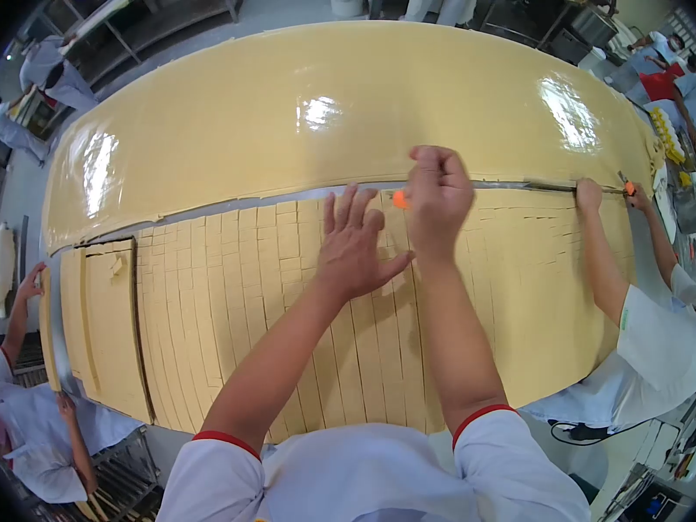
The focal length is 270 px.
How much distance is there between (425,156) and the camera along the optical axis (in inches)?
10.44

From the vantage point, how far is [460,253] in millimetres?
477

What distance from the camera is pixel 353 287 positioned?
0.384m

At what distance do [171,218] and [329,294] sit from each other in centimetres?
42.2

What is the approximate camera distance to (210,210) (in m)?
0.495

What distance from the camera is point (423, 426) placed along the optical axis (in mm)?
445

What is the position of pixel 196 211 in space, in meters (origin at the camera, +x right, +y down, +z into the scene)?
(-0.320, -0.103, 0.497)

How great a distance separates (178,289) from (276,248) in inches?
9.32

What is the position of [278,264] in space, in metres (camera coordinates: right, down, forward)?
(-0.124, 0.006, 0.472)

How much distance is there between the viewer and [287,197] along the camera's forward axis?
0.490 meters

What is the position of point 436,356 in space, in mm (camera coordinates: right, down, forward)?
(114, 124, 322)

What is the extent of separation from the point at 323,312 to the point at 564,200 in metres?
0.607

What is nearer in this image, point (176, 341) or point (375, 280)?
point (375, 280)

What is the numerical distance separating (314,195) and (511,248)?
402 mm

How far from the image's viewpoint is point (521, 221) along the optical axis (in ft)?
1.565

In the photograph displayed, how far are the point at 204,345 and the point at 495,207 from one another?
2.130ft

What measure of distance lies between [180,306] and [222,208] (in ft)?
0.724

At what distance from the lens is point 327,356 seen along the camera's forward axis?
45.6cm

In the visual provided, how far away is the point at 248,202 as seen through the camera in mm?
496
